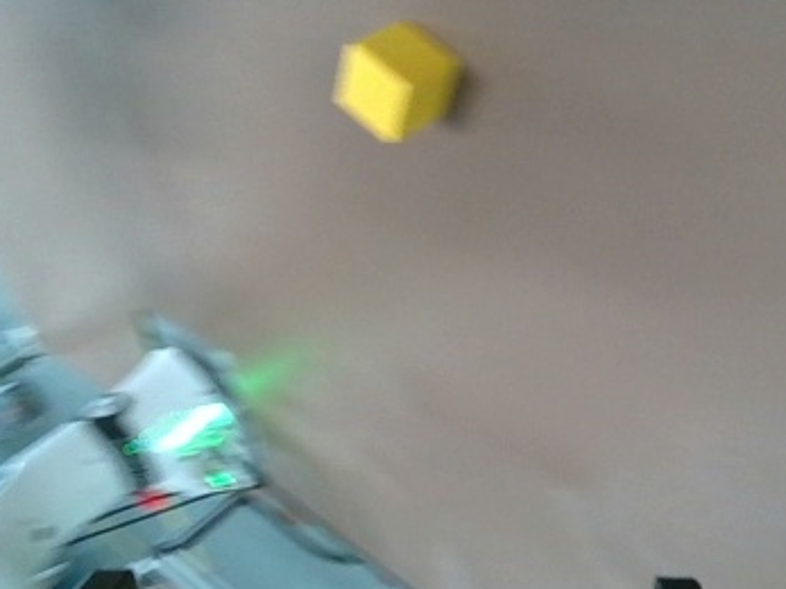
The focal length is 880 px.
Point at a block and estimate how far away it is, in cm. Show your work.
Position in the image: (399, 75)
Edges: (350, 43), (440, 115)
Size in the image = sqrt((440 - 350)^2 + (115 - 43)^2) = 115 px
Physical size: about 7.3 cm
Distance from the camera = focal length * physical size / size in the image = 880 * 7.3 / 115 = 55.9 cm
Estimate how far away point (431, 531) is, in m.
0.909
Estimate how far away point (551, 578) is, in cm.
79.7
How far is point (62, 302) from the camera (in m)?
1.352
